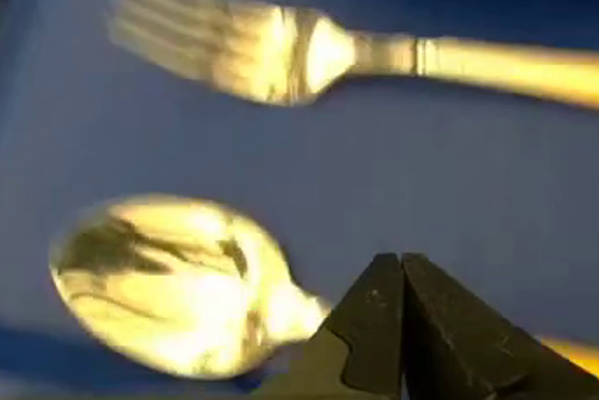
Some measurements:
- the spoon at 162,281 real width (inches): 2.0
- the spoon at 162,281 to the fork at 310,53 dist (inches): 3.0
